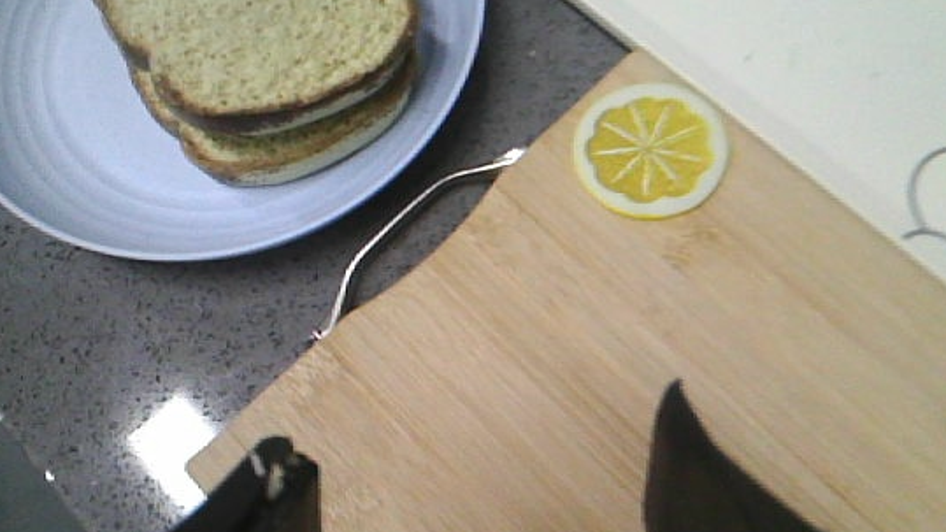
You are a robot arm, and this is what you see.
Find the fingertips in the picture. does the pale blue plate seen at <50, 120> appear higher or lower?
The pale blue plate seen at <50, 120> is higher in the picture.
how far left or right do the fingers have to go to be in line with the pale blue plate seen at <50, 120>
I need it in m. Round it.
For the pale blue plate seen at <50, 120>: 0.18m left.
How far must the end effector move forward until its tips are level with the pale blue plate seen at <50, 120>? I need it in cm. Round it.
Around 27cm to go.
